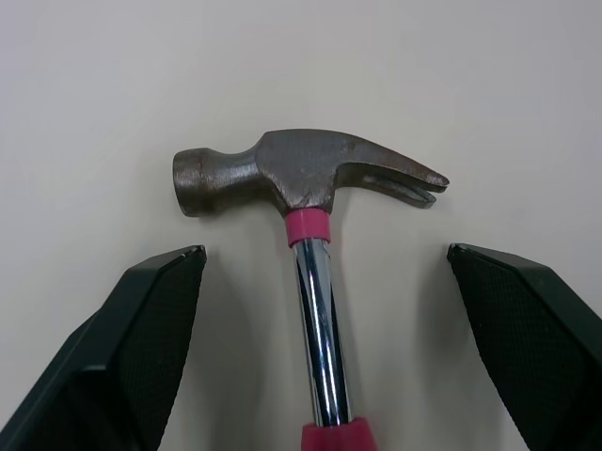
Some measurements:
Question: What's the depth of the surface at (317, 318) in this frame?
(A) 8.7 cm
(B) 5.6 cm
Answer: (A) 8.7 cm

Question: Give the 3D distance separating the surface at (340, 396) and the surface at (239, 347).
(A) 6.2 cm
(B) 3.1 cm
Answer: (B) 3.1 cm

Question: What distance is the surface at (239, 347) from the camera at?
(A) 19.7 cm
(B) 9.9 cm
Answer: (B) 9.9 cm

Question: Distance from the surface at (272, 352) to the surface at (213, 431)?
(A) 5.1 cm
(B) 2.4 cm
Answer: (B) 2.4 cm

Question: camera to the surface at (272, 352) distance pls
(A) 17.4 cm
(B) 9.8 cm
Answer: (B) 9.8 cm

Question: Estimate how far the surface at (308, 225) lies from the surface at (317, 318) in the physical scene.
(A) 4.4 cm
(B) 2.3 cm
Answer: (B) 2.3 cm

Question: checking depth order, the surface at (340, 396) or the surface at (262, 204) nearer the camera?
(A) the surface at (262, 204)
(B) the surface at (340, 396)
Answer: (B) the surface at (340, 396)

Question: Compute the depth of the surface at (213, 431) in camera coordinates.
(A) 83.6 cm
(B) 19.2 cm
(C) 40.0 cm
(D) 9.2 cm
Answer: (D) 9.2 cm

